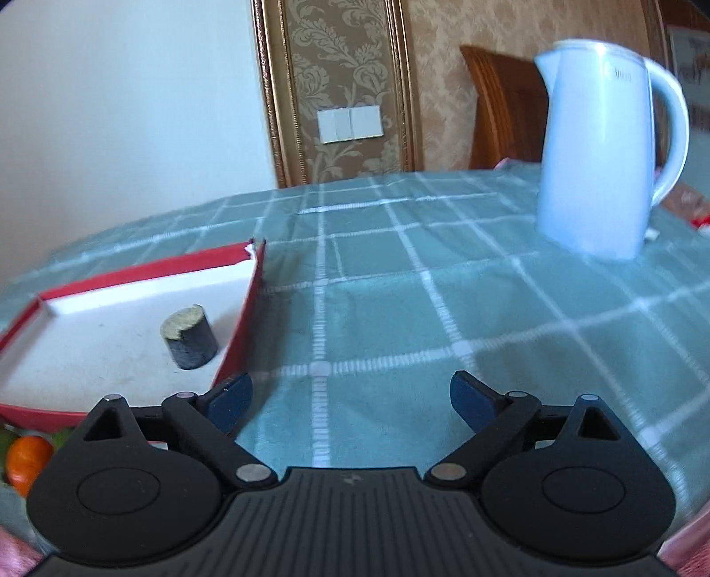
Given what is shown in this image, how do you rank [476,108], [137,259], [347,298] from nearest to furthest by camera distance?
[347,298]
[137,259]
[476,108]

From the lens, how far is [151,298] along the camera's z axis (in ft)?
0.961

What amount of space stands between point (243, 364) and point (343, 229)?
0.762 ft

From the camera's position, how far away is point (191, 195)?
0.812m

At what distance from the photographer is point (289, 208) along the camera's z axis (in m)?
0.488

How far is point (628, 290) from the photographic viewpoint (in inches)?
8.94

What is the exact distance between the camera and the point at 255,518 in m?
0.043

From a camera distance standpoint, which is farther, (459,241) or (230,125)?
(230,125)

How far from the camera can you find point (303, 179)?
2.684 ft

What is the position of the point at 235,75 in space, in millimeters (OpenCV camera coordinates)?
(-307, -585, 699)

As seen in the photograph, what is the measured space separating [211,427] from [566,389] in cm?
18.4

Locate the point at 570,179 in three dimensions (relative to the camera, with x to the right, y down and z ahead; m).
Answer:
(0.227, -0.121, 0.274)

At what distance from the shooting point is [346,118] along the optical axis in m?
0.779

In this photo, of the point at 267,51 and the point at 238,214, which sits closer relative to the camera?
the point at 238,214

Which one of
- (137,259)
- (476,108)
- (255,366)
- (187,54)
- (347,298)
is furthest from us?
(476,108)

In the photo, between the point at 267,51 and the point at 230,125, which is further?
the point at 230,125

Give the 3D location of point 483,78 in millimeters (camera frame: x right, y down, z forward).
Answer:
(405, -667, 798)

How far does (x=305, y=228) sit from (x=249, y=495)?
0.382 meters

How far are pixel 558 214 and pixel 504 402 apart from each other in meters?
0.301

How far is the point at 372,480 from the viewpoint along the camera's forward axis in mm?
55

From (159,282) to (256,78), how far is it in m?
0.713

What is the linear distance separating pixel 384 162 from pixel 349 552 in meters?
0.938

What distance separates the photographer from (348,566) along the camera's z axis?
35 millimetres
